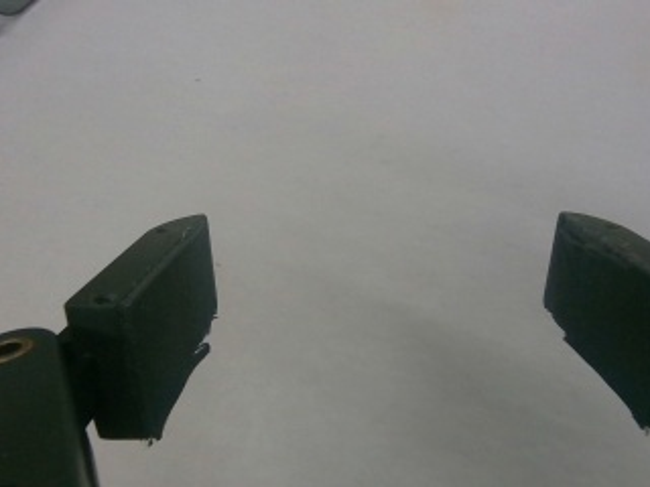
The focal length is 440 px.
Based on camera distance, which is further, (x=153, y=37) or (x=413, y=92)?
(x=153, y=37)

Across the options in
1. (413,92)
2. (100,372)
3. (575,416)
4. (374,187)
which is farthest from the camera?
(413,92)

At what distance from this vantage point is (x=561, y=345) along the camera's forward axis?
0.442ft

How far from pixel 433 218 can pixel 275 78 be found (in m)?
0.108

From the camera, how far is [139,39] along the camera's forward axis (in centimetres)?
24.3

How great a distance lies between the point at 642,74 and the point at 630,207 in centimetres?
7.7

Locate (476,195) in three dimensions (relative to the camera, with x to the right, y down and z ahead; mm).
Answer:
(58, -18, 167)

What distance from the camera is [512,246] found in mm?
154

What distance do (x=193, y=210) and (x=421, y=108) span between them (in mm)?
107

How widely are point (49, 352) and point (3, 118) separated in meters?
0.211

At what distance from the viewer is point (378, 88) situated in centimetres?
20.3

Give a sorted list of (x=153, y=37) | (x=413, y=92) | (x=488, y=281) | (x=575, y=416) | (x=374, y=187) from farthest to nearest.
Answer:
(x=153, y=37), (x=413, y=92), (x=374, y=187), (x=488, y=281), (x=575, y=416)

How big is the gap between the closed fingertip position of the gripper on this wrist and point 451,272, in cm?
5.0

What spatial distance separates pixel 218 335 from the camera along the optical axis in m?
0.150

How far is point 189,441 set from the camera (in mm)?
134

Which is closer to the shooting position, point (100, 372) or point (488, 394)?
point (100, 372)

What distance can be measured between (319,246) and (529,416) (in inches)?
3.45

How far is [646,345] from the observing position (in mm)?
70

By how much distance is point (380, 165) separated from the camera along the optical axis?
0.590ft

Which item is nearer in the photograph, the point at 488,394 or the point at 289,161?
the point at 488,394

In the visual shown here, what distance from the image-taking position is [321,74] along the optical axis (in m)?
0.212

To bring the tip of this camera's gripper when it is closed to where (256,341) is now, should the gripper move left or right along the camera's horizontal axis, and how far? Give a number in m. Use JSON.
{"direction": "left", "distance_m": 0.037}

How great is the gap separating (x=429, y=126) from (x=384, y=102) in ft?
0.081

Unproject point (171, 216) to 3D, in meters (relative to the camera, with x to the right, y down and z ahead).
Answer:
(-0.061, -0.011, 0.179)

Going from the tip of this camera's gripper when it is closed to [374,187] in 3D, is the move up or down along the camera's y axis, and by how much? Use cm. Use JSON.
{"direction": "up", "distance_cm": 2.9}

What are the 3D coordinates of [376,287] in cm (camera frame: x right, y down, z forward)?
(1.8, 1.5, 15.3)

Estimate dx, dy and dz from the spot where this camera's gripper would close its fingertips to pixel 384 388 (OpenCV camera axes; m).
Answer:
(0.004, 0.038, 0.023)
